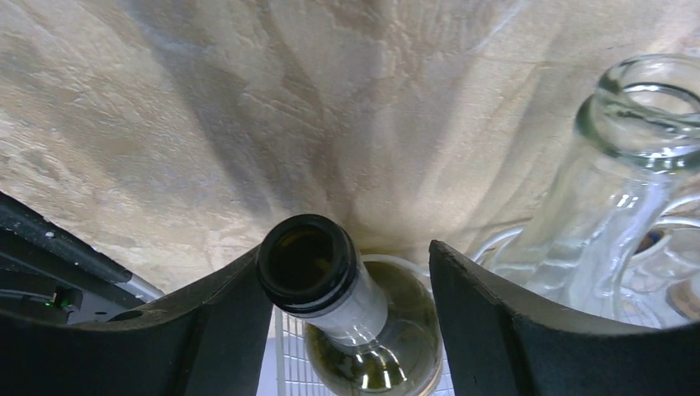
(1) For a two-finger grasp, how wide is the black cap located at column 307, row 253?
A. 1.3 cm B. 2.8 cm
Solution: B.
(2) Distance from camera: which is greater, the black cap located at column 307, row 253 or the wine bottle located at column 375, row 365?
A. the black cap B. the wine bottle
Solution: B.
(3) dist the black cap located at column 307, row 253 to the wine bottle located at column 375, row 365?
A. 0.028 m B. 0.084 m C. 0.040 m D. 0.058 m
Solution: B.
